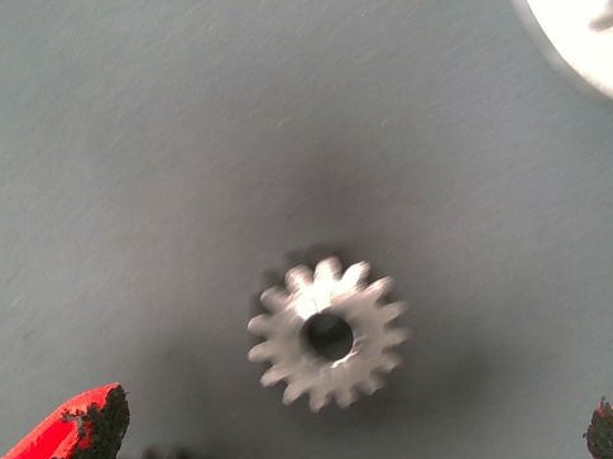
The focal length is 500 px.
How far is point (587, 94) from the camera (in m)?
0.148
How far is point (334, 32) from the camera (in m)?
0.136
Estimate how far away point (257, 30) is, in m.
0.134
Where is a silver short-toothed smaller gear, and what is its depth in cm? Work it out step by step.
Location: (331, 302)
Opposite edges: (270, 363), (386, 302)
Size in the image = sqrt((386 - 270)^2 + (363 - 302)^2) = 131 px
Physical size ≈ 3.5 cm
Distance = focal length * physical size / size in the image = 500 * 3.5 / 131 = 13.4 cm
